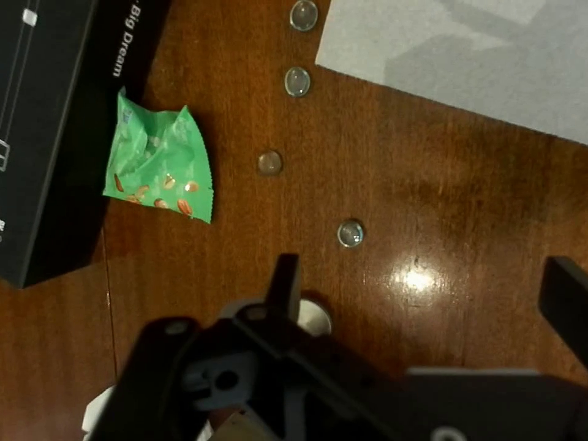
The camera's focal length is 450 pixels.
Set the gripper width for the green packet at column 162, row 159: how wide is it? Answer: ~7.7 cm.
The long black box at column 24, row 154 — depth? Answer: ~30.6 cm.
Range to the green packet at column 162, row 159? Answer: ~32.5 cm.
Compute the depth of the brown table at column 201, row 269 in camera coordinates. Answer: ~36.1 cm.
